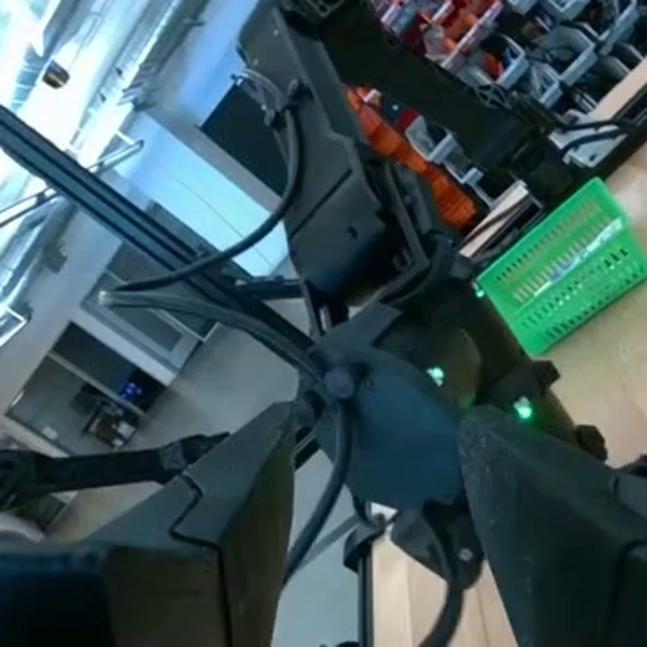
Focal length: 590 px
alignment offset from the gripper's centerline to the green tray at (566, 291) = right: 19.7 centimetres / down: 9.0 centimetres
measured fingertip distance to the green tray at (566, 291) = 43.5 centimetres
